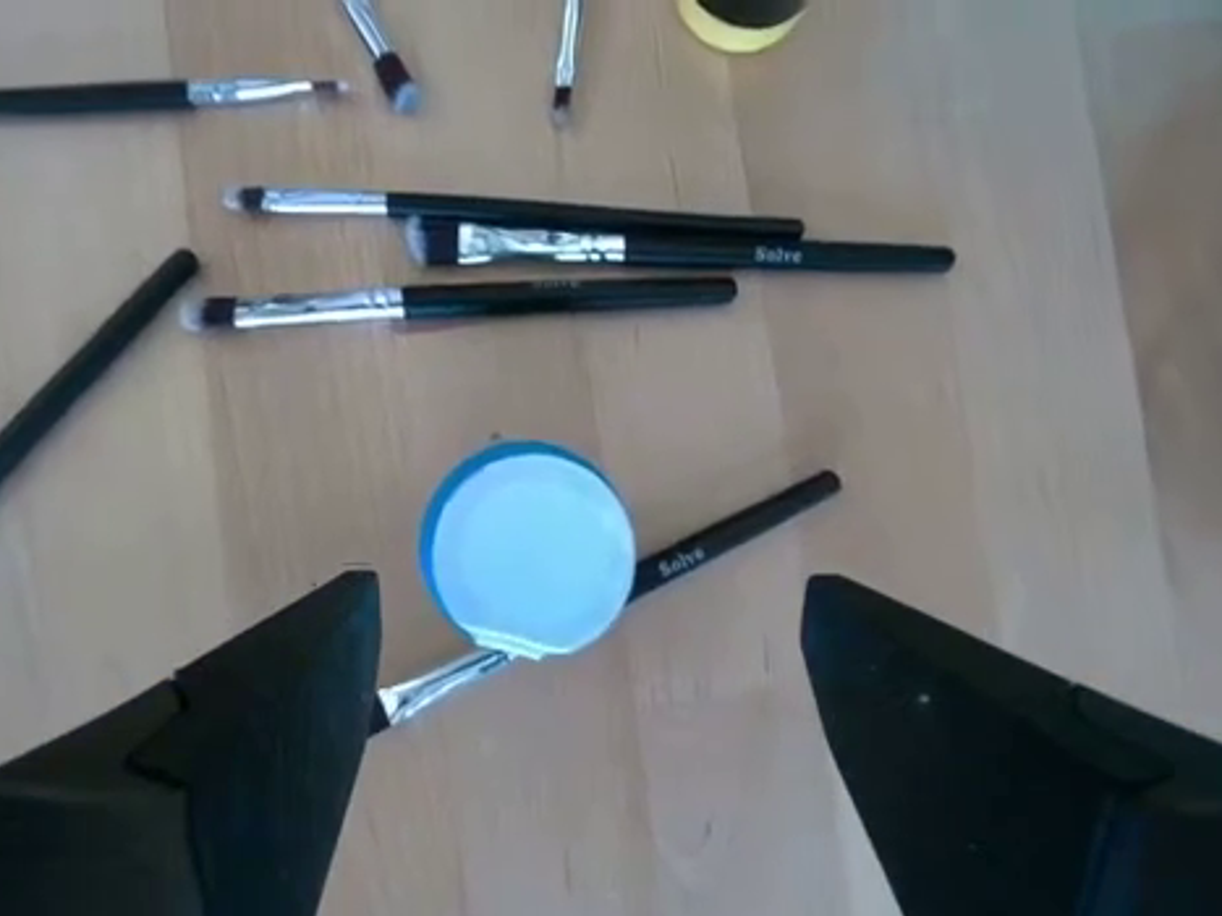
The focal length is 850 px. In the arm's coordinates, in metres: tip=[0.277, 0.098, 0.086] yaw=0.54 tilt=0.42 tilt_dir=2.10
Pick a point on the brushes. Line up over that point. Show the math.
Brushes: at (592, 242)
Going straight down, the gripper lands at: (603, 608)
Gap right in the picture: about 0.007 m
Gap up in the picture: about 0.080 m
Picture right, in the arm's axes = (cos(yaw), sin(yaw)) = (cos(0.54), sin(0.54)) = (0.858, 0.514)
Picture up, in the arm's axes = (-sin(yaw), cos(yaw)) = (-0.514, 0.858)
Move = gap right * picture right + gap up * picture up = 0.007 * (0.858, 0.514) + 0.080 * (-0.514, 0.858) = (-0.035, 0.072) m
New position = tip + move = (0.277, 0.098) + (-0.035, 0.072) = (0.242, 0.170) m
Distance to move = sqrt((-0.035)^2 + 0.072^2) = 0.080 m
Already lined up (within 0.02 m)? 0.080 >= 0.02, so no
